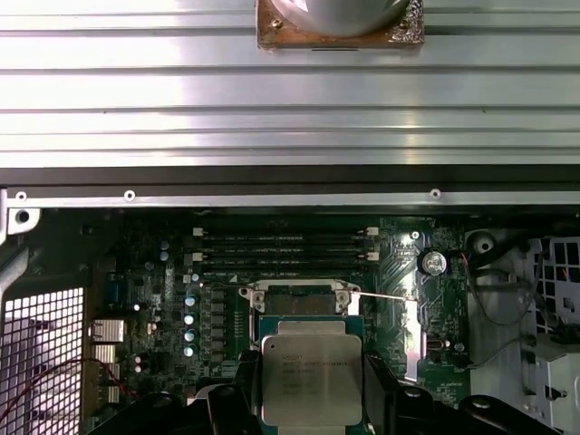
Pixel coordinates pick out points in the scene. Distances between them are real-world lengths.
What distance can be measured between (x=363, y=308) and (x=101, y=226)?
0.212 meters

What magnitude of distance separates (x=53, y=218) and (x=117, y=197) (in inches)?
2.17

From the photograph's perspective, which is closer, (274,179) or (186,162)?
(274,179)

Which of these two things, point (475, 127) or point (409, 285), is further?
point (475, 127)

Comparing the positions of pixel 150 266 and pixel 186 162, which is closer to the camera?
pixel 150 266

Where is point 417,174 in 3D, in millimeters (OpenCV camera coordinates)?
(57, -21, 160)

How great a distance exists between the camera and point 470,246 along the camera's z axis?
0.323 meters

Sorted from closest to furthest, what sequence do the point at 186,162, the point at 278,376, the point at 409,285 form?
the point at 278,376 < the point at 409,285 < the point at 186,162

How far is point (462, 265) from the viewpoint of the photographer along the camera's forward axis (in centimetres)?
30.6

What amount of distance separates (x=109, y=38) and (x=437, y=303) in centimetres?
39.1

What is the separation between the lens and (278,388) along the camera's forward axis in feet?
0.477

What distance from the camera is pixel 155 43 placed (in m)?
0.343

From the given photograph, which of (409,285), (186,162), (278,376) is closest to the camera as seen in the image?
(278,376)

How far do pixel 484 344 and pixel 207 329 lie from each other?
24.2cm

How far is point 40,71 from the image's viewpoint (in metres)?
0.342

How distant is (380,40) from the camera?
0.335 metres

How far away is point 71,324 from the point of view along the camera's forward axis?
25.3cm

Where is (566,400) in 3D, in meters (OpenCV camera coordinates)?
(0.171, 0.110, 0.219)

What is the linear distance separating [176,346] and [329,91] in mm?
268

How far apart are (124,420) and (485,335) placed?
1.027 ft

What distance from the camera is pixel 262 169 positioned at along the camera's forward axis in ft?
0.530

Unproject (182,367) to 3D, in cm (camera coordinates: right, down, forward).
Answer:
(-9.0, 12.2, 29.9)

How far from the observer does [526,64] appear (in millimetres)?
340
